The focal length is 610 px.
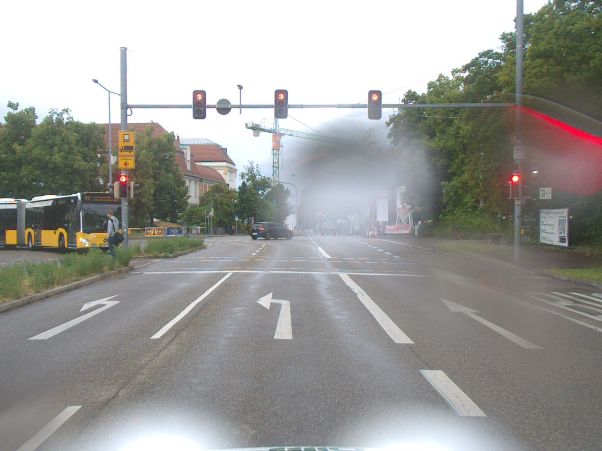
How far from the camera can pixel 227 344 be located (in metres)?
7.66

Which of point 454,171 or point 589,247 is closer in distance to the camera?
point 589,247

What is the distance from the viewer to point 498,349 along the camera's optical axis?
7.56m

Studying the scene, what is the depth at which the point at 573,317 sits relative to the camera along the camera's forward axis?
10493mm

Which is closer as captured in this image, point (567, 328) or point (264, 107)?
point (567, 328)

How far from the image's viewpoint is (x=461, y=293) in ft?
43.9

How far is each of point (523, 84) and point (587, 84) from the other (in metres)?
2.73

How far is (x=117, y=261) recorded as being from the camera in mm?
17759

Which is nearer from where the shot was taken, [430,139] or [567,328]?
[567,328]

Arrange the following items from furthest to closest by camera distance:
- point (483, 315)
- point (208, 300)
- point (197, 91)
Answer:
point (197, 91) > point (208, 300) > point (483, 315)

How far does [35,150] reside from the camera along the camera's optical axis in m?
64.6

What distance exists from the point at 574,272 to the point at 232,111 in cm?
1317

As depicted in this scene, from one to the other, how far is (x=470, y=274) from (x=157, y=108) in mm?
12929

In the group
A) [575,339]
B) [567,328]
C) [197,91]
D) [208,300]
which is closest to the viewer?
[575,339]

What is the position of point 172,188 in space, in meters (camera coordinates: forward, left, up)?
(75.95, 16.21, 4.39)

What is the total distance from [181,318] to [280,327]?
5.73 ft

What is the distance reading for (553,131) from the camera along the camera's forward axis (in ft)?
87.4

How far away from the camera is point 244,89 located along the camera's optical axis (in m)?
23.1

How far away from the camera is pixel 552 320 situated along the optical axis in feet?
33.1

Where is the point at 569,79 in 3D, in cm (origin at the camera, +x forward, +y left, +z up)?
(2411, -1054, 549)

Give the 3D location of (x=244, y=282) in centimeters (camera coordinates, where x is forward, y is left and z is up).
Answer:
(1512, 141, -135)

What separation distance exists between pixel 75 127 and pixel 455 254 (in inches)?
2296

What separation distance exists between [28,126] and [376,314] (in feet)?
240
